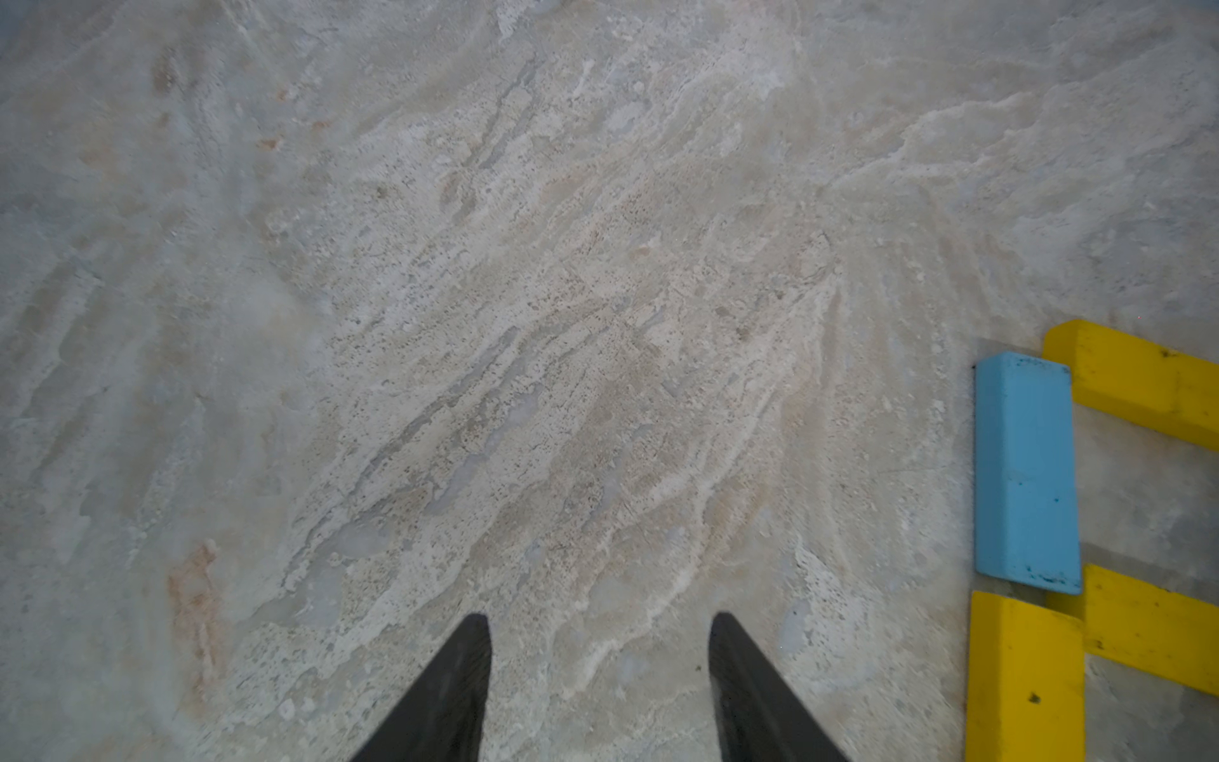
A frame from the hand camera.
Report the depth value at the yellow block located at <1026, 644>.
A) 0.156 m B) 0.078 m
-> A
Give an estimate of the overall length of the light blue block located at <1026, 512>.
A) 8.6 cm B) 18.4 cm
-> A
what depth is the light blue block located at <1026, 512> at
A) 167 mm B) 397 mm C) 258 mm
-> A
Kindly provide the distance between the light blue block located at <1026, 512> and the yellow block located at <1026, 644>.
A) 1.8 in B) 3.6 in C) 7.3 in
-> A
